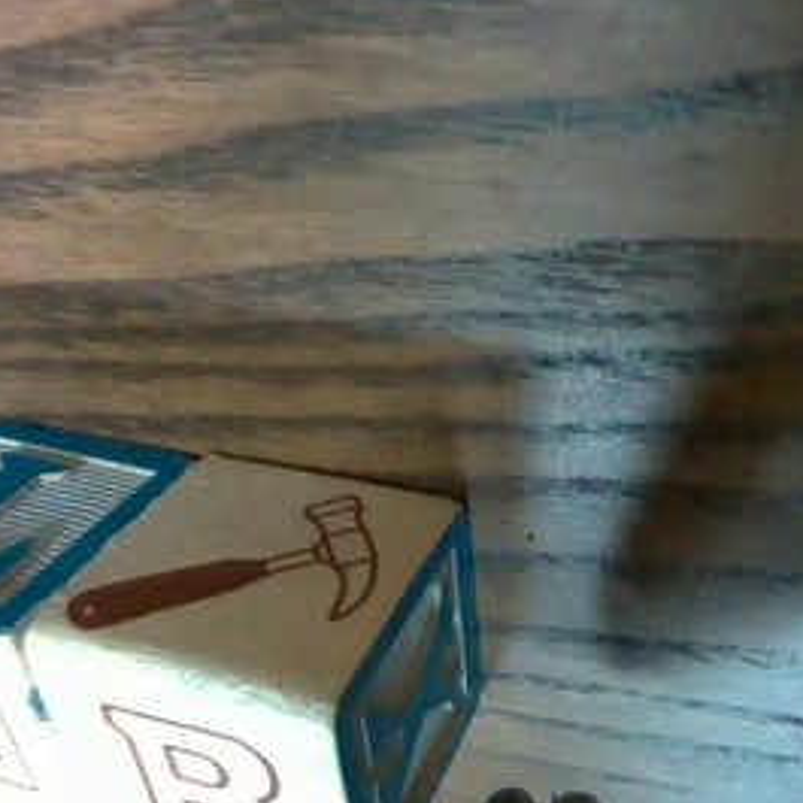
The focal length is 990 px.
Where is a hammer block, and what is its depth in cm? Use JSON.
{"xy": [256, 656], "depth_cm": 8.2}
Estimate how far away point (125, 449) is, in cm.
10.8
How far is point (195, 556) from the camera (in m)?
0.093
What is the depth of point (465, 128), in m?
0.078
